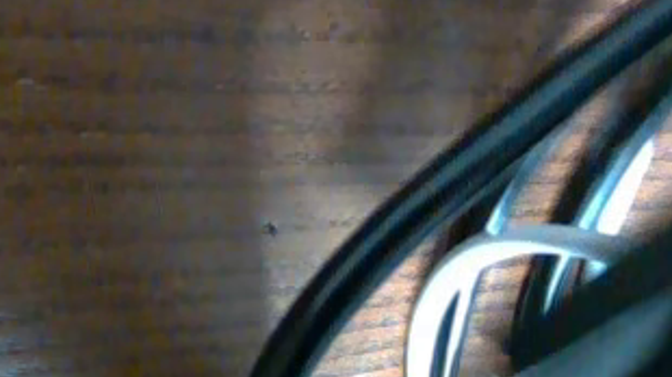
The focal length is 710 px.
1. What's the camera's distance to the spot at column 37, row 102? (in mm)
58 millimeters
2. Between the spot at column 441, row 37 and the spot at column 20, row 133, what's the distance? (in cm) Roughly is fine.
4 centimeters
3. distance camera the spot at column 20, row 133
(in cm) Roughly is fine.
6 centimeters
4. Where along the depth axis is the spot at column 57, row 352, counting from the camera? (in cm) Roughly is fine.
7 centimeters
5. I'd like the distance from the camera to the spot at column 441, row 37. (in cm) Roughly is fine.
8 centimeters
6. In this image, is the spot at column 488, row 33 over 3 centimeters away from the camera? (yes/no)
yes
